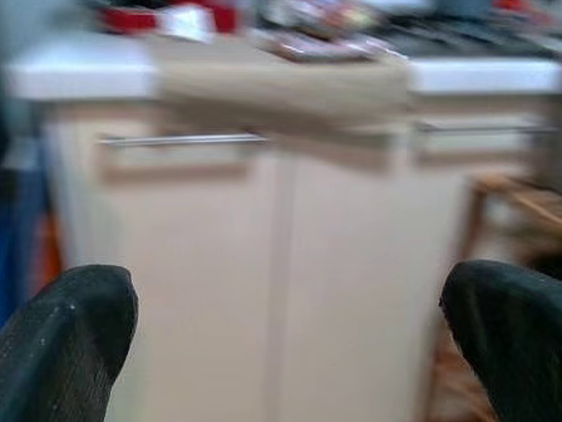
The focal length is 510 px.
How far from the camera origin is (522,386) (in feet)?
0.260

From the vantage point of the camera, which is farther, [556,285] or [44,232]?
[44,232]

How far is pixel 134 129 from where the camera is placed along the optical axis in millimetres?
613

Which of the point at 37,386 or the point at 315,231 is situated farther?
the point at 315,231

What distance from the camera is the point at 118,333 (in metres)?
0.091

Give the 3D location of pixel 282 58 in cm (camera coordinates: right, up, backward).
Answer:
(0.1, 19.3, -65.4)

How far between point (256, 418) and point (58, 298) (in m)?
0.905

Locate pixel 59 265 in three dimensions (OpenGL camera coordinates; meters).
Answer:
(-0.297, -0.073, -0.665)

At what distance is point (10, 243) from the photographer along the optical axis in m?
0.527

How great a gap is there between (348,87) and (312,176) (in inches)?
5.28

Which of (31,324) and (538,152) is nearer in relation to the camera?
(31,324)

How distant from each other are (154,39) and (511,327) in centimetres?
75.3

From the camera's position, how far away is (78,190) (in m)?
0.628

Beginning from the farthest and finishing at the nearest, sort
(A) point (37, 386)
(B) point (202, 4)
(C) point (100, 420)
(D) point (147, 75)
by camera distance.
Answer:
1. (B) point (202, 4)
2. (D) point (147, 75)
3. (C) point (100, 420)
4. (A) point (37, 386)

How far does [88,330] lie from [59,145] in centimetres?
57.9

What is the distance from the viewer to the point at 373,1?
3.102 ft

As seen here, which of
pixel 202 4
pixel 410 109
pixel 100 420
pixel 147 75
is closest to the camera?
pixel 100 420

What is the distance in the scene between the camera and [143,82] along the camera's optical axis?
1.902 feet

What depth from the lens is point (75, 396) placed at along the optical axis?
72mm

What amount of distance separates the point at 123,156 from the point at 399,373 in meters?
0.645

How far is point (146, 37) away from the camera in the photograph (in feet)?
2.549

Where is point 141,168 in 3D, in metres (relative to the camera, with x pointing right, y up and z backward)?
(-0.177, 0.053, -0.639)

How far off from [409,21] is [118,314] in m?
0.921
